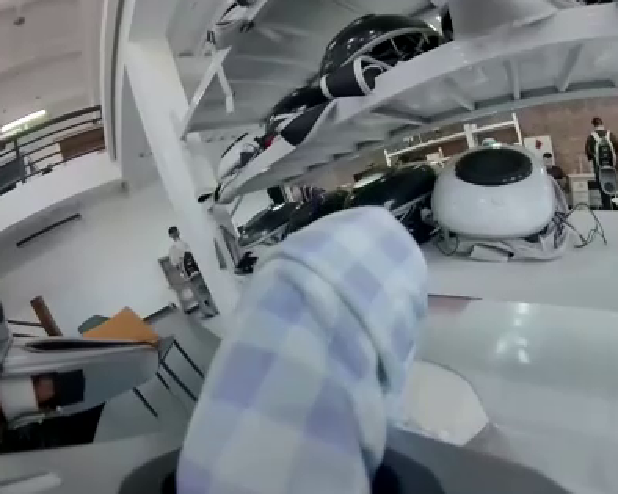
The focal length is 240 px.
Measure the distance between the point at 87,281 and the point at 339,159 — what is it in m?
4.409

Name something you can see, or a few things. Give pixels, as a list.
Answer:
- cloth (300, 374)

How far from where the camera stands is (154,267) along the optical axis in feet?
12.750

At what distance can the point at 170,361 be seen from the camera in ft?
6.407

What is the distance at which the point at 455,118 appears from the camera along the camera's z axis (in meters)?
0.797

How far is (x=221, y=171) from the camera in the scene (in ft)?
3.424

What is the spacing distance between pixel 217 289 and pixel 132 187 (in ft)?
11.753

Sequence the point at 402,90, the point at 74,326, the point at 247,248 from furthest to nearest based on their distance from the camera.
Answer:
1. the point at 74,326
2. the point at 247,248
3. the point at 402,90

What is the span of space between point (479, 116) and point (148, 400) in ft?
8.622

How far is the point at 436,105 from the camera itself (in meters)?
0.702

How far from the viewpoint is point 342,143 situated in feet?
3.163

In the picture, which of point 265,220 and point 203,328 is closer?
point 265,220

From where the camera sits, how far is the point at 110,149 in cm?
252.5

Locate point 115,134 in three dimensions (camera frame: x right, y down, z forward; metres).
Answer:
(-2.157, -1.419, 2.206)

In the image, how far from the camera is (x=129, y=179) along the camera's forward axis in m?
3.148

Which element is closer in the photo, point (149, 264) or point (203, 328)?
point (203, 328)

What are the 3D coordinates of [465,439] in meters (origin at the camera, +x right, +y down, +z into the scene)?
(0.356, 0.396, 0.362)

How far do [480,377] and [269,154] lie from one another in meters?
0.920
